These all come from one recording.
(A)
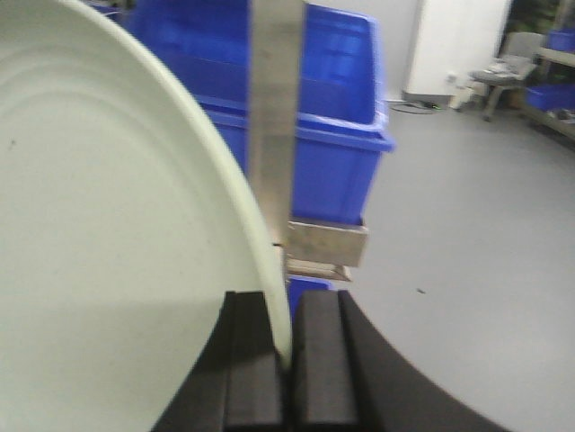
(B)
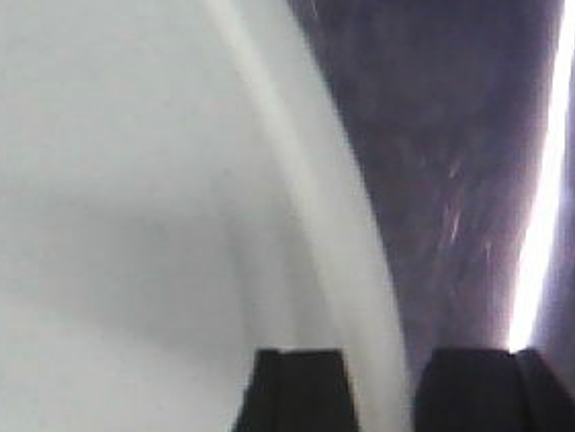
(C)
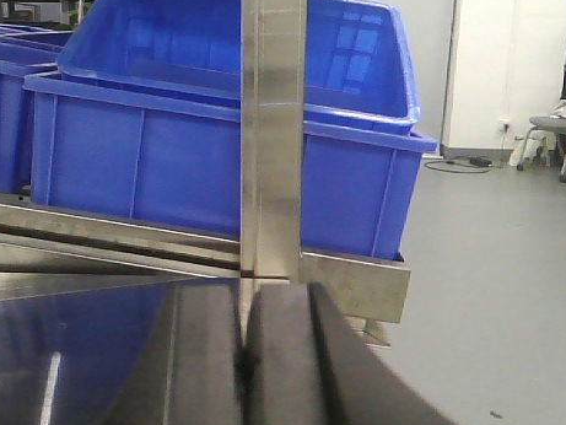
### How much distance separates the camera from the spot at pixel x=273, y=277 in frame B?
5.2 inches from the camera.

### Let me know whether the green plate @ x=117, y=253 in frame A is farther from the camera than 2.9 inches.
yes

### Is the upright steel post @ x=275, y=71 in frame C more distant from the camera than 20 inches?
yes

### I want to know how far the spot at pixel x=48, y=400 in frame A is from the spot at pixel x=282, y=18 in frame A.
About 15.5 inches.

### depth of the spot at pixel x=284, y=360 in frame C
It's 3.7 inches away.

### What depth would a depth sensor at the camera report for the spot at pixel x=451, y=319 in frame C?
Looks like 87.5 inches.

